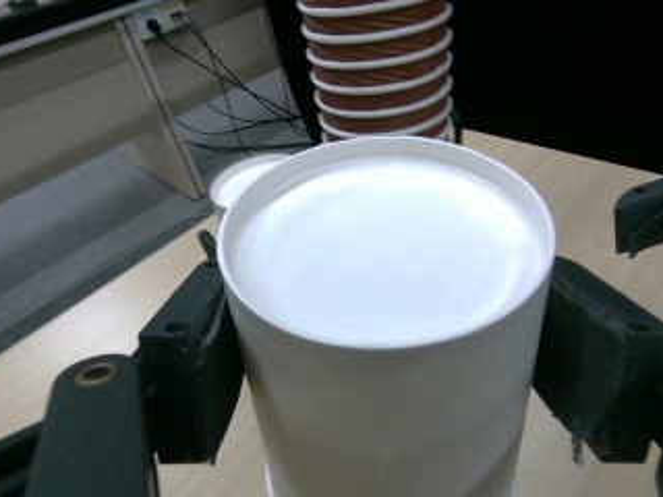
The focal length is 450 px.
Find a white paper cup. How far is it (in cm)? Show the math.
Position in the image: (386, 243)
Edge pixels: (233, 316), (541, 316)
Span in pixels = 541 - 233 = 308 px
Physical span ≈ 4.9 cm
Depth = focal length · physical span / span in pixels = 450 · 4.9 / 308 = 7.2 cm
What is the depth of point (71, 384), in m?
0.064
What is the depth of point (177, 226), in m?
1.621
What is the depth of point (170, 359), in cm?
6.9
